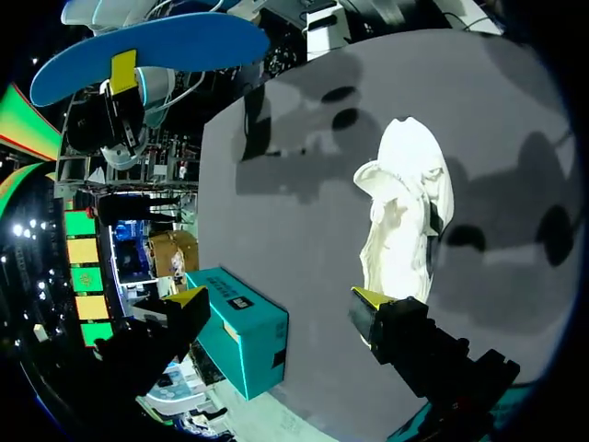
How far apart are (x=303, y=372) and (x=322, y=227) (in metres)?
0.40

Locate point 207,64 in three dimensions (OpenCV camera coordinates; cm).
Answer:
(-8.9, -17.1, 14.9)

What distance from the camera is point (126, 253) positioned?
395.1 cm

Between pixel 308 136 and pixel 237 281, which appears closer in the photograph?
pixel 308 136

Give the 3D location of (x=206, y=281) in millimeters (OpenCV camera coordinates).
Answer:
(-257, 191, 554)

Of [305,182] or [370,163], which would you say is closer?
[370,163]

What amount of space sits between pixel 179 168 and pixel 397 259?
2.65 m

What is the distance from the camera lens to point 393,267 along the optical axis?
22.1 cm

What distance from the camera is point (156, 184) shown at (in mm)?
2092

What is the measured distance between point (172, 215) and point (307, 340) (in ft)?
12.71

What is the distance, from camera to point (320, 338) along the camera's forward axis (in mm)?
367

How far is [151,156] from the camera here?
183.1 centimetres

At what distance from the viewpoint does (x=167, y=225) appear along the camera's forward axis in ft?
11.34

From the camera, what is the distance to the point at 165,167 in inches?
77.99

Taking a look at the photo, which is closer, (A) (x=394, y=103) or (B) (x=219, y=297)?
(A) (x=394, y=103)

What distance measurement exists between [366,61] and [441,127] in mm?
194

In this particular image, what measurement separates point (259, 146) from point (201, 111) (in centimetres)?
217.8

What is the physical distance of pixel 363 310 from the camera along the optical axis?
85 millimetres

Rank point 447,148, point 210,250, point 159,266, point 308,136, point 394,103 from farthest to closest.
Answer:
point 159,266 → point 210,250 → point 308,136 → point 394,103 → point 447,148

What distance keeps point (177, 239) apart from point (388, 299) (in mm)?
3366

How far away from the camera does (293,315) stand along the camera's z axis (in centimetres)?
42.5

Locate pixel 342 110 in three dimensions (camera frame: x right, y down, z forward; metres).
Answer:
(0.101, -0.203, 0.311)

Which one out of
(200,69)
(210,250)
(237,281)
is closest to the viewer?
(200,69)
